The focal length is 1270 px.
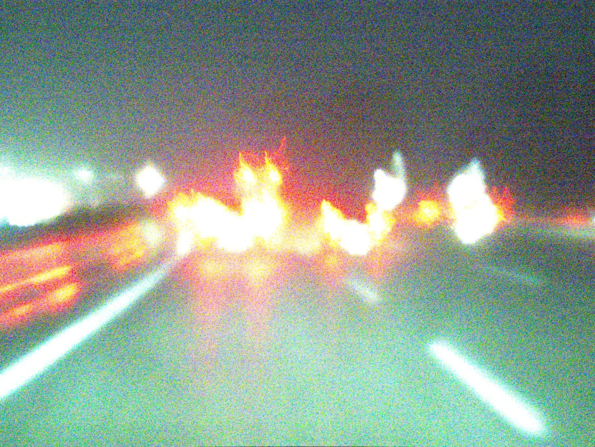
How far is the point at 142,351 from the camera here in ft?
42.0

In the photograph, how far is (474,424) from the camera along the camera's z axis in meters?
8.72

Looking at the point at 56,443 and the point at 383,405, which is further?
the point at 383,405

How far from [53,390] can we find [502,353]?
483 cm

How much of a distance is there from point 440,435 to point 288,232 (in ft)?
81.2

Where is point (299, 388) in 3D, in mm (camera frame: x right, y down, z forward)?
(14, 1306, 10189)

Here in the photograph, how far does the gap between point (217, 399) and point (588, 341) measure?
565cm

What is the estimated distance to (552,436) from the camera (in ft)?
27.6

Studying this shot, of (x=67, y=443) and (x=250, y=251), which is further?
(x=250, y=251)

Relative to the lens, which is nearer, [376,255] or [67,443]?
[67,443]

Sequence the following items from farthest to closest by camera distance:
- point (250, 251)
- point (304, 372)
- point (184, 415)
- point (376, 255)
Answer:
1. point (376, 255)
2. point (250, 251)
3. point (304, 372)
4. point (184, 415)

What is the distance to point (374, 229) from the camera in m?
37.3

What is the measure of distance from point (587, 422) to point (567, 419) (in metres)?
0.21

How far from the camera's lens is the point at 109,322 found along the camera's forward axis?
635 inches

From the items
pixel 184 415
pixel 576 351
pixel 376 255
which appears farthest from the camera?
pixel 376 255

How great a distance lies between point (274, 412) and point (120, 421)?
1.17 meters

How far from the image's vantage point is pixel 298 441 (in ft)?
26.2

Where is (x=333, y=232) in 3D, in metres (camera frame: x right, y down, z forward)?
(1.04, 0.28, 37.32)

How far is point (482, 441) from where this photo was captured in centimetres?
826

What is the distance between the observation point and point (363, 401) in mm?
9516

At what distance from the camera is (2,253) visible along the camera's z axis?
1662 cm

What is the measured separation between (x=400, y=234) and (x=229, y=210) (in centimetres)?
644

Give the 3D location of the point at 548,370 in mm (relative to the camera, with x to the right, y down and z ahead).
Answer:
(2271, 1317, 11547)
